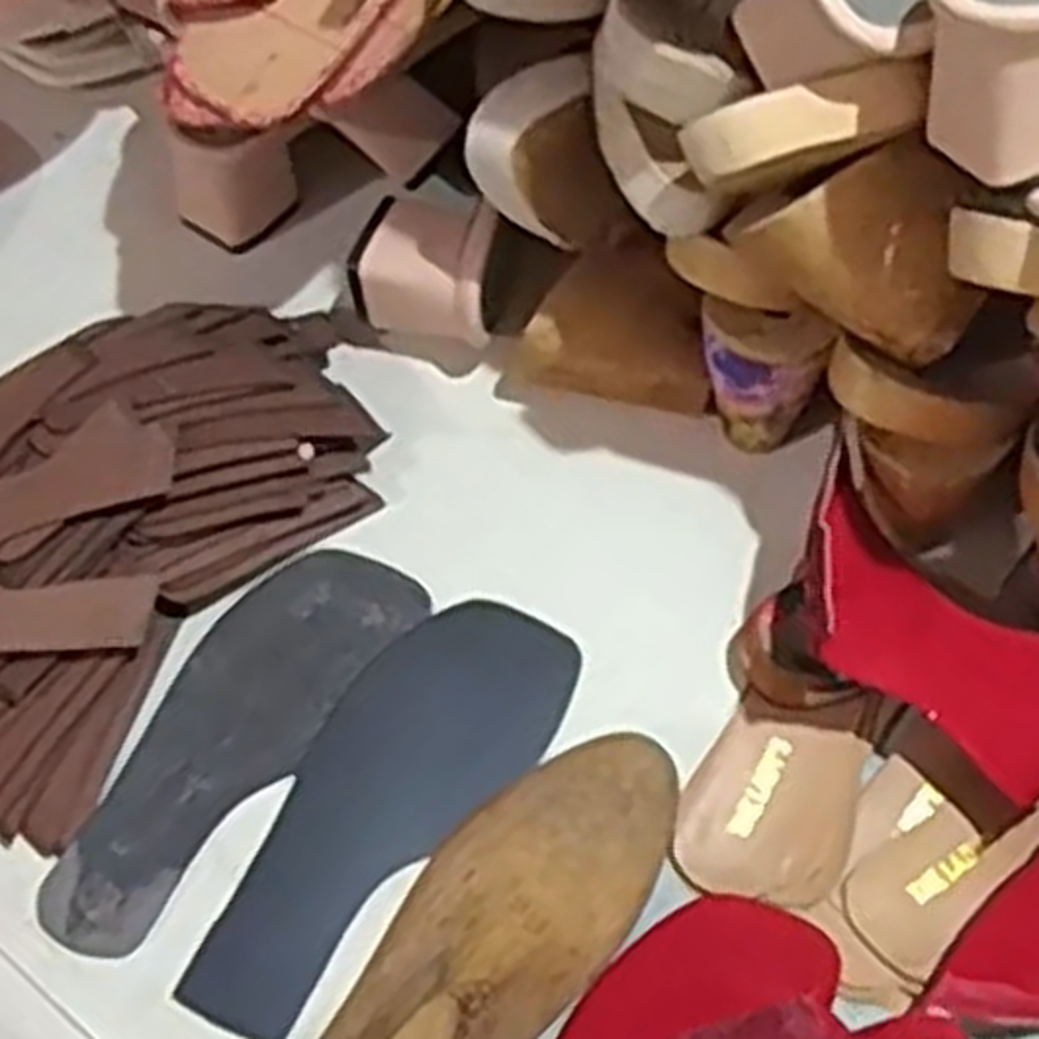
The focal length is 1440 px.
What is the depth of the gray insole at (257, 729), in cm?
60.6
